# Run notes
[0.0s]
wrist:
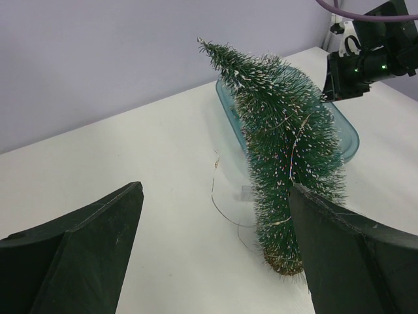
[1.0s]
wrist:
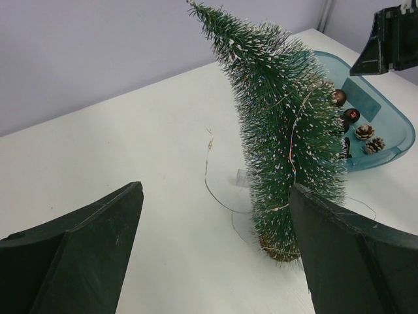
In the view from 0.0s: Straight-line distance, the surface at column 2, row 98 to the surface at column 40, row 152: 15 centimeters.
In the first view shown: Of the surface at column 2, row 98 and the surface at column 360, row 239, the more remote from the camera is the surface at column 2, row 98.
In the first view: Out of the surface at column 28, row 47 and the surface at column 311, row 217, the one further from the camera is the surface at column 28, row 47.
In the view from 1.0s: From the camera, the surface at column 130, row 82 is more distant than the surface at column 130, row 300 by 32 centimeters.
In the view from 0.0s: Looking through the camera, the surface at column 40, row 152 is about 64 centimeters away.
